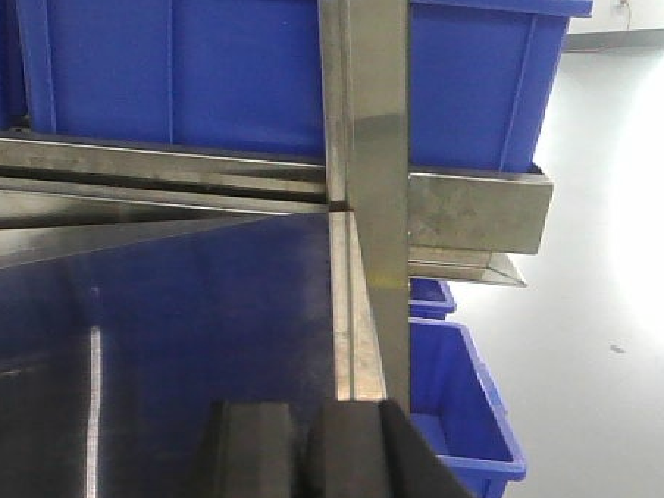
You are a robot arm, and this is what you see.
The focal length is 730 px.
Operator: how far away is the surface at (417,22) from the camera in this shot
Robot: That's 58.3cm.
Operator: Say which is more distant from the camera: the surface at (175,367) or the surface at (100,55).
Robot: The surface at (100,55), I'd say.
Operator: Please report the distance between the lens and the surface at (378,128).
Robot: About 54.5cm from the camera.
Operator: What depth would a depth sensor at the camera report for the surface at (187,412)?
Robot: The depth is 32.6cm.
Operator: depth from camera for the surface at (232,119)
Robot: It's roughly 61.3cm from the lens.
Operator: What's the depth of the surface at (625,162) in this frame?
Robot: Estimated at 284.3cm.
